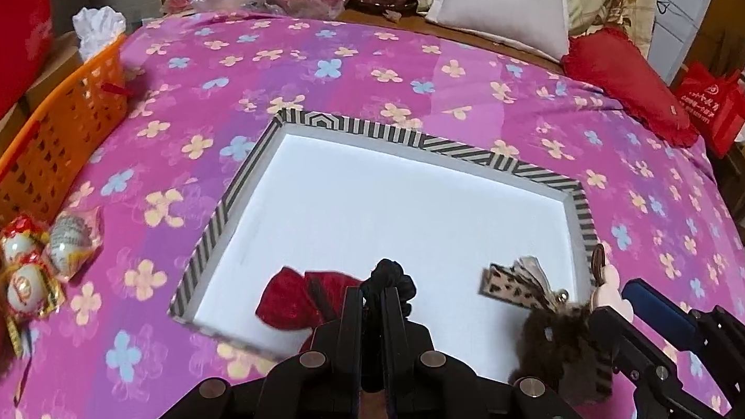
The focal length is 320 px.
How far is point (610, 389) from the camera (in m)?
0.167
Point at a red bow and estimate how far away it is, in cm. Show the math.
Position in the image: (310, 300)
Edge pixels: (304, 328), (310, 271)
Span in pixels = √((310 − 304)² + (328 − 271)²) = 57 px
Physical span ≈ 4.0 cm
Distance from the camera = focal length × physical span / span in pixels = 320 × 4.0 / 57 = 22.5 cm
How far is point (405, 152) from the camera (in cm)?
31.7
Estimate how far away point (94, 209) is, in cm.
23.4
